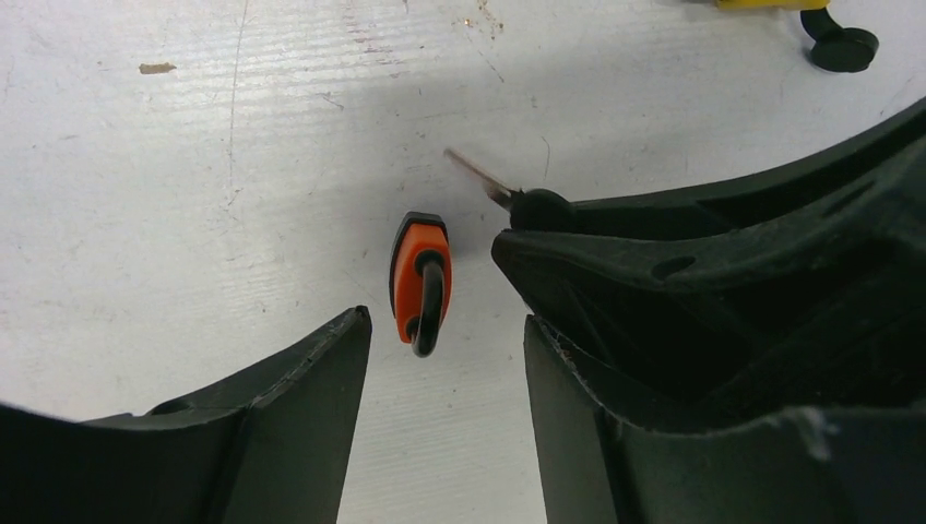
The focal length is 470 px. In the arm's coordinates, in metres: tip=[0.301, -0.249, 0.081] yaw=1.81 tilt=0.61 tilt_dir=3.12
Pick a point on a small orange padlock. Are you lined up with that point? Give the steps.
Small orange padlock: pixel (419, 270)
Where the gripper would land if lowered vertically: (443, 319)
Error right in the picture ≈ -0.006 m
Error up in the picture ≈ 0.010 m
Picture right, in the arm's axes = (cos(yaw), sin(yaw)) = (cos(1.81), sin(1.81)) = (-0.237, 0.972)
Picture up, in the arm's axes = (-sin(yaw), cos(yaw)) = (-0.972, -0.237)
Move = error right × picture right + error up × picture up = -0.006 × (-0.237, 0.972) + 0.010 × (-0.972, -0.237) = (-0.008, -0.008) m
Goal = tip + move = (0.301, -0.249) + (-0.008, -0.008) = (0.293, -0.257) m
Length of the move = √((-0.008)² + (-0.008)²) = 0.011 m
Lined up (within 0.02 m)? 0.011 < 0.02, so yes
